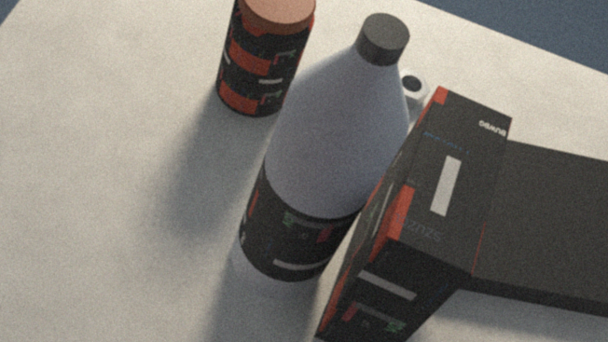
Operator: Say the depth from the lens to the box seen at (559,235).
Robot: Roughly 78.5 cm.
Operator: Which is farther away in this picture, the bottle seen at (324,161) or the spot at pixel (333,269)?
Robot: The spot at pixel (333,269) is further away.
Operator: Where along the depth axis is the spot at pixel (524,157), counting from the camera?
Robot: 83.1 cm or so.
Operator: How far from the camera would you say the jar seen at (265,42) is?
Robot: Roughly 70.8 cm.
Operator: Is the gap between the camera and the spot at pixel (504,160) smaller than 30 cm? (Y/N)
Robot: N.
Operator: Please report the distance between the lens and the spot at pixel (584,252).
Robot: It's roughly 78.1 cm from the lens.
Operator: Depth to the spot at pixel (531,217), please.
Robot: The spot at pixel (531,217) sits about 78.9 cm away.
